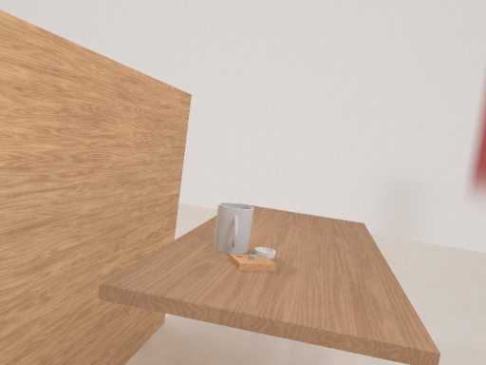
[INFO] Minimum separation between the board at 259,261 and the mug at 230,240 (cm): 3.1 cm
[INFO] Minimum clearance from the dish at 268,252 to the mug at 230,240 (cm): 2.1 cm
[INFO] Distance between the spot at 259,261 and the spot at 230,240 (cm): 12.3 cm
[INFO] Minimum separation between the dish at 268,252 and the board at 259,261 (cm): 2.2 cm
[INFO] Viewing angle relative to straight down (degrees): 85°
